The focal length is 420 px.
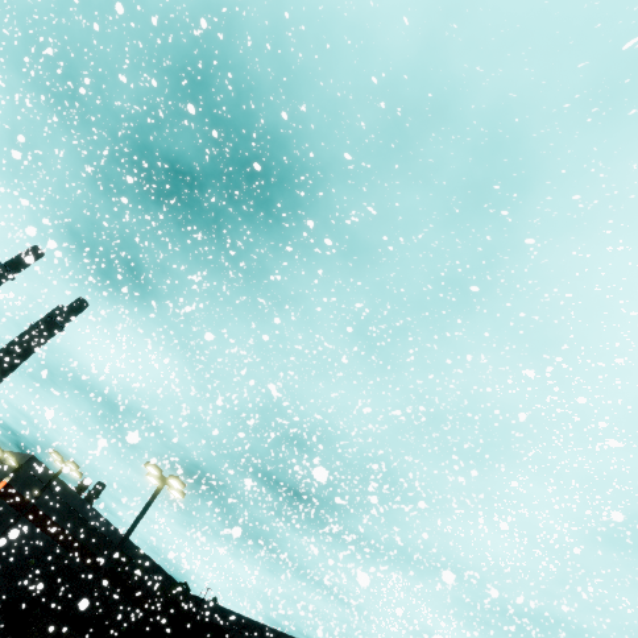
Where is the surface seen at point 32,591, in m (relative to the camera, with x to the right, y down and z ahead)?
(-22.65, 21.12, 32.90)

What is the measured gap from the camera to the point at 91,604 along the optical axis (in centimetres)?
3633

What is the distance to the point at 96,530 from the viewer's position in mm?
37319

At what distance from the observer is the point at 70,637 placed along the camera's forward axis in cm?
2642

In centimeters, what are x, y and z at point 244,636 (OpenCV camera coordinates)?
(-680, 2735, 3821)

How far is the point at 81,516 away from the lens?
36385 mm

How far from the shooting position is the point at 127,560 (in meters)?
39.1

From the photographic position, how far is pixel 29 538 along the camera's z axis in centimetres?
3310

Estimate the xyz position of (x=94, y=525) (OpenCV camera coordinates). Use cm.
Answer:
(-2000, 1794, 3696)

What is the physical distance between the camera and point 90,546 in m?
36.7

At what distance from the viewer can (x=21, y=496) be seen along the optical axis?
32922mm

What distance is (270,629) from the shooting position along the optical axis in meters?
37.4
